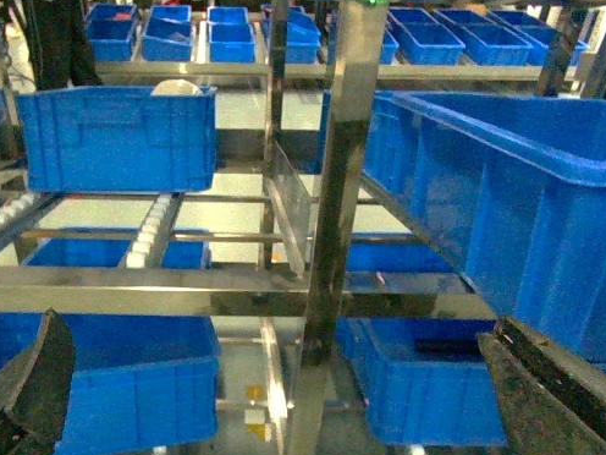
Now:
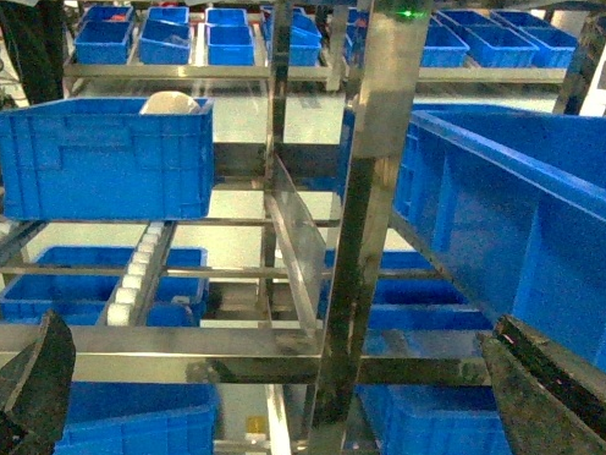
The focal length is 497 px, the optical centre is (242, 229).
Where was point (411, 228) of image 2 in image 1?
[394, 200]
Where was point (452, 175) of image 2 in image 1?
[426, 147]
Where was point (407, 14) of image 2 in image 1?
[372, 0]
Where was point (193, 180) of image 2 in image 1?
[198, 156]
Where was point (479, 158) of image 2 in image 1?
[446, 128]
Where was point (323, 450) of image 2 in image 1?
[311, 382]
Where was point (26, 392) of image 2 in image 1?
on the gripper
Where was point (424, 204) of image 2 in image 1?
[404, 176]
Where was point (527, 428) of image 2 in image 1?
on the gripper
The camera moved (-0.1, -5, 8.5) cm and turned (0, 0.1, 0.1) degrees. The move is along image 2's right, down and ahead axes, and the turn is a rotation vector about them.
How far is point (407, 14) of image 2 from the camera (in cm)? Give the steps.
Match in image 1: (372, 0)
Lens distortion: small
Corrected for the turn = (372, 0) rotated by (0, -0.1, -0.1) degrees = (371, 0)
Shift in x = 371 - 407 = -36 px
Pixels from centre = 371 - 242 = 129 px
Depth = (focal length * move right - pixels from centre * move ahead) / shift = (497 * (-0.1) - 129 * 8.5) / (-36) = (-49.7 - 1096.5) / (-36) = -1146.2 / (-36) = 31.8 cm
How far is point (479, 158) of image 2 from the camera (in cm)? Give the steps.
Match in image 1: (446, 128)
Lens distortion: small
Corrected for the turn = (446, 128) rotated by (0, -0.1, -0.1) degrees = (445, 128)
Shift in x = 445 - 479 = -34 px
Pixels from centre = 445 - 242 = 203 px
Depth = (focal length * move right - pixels from centre * move ahead) / shift = (497 * (-0.1) - 203 * 8.5) / (-34) = (-49.7 - 1725.5) / (-34) = -1775.2 / (-34) = 52.2 cm
